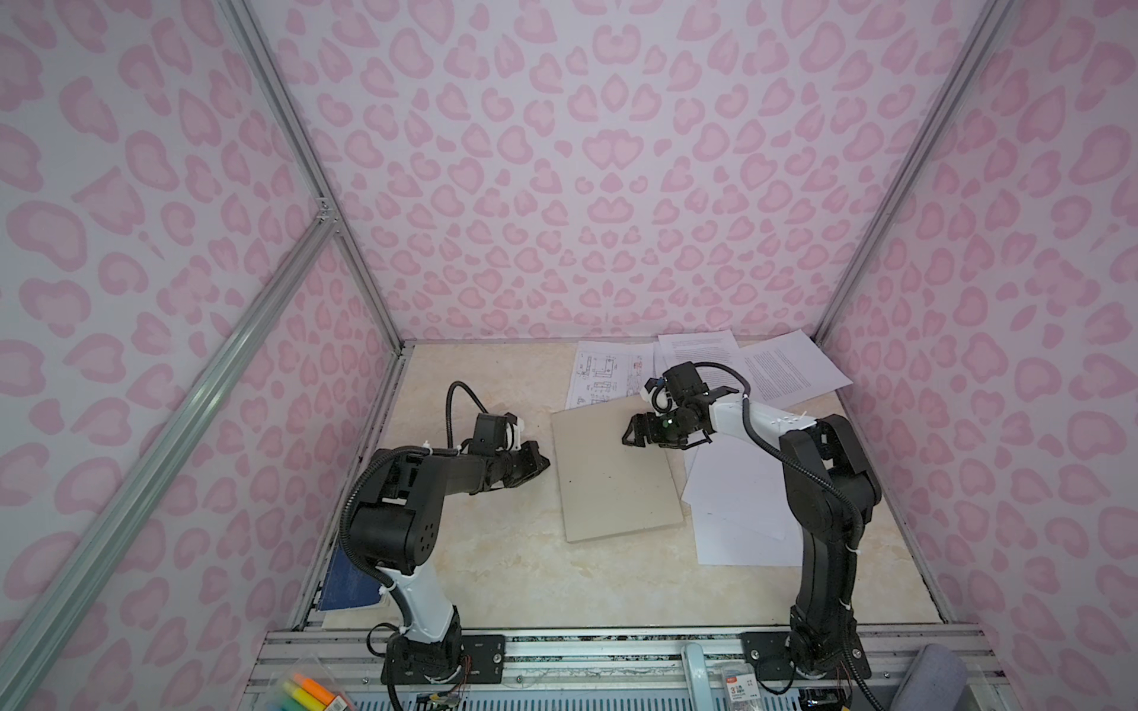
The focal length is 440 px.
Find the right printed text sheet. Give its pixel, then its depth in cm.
(789, 368), 117.0 cm
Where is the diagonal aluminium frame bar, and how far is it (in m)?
(134, 486), 0.533 m
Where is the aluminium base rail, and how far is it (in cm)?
(566, 668), 74.0 cm
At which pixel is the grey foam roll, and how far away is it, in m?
(937, 676), 0.700 m
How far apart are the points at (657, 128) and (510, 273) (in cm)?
46.2
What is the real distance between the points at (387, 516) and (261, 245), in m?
0.60
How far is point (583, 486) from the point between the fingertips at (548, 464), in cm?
10.3
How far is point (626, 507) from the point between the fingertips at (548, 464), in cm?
19.7
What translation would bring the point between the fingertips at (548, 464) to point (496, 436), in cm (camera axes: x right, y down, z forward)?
-8.3, -8.5, -16.2
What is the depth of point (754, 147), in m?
0.89
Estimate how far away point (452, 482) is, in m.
0.62
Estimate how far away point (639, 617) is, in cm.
79.7
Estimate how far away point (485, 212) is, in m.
0.98
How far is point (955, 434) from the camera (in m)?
0.83
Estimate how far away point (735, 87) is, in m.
0.81
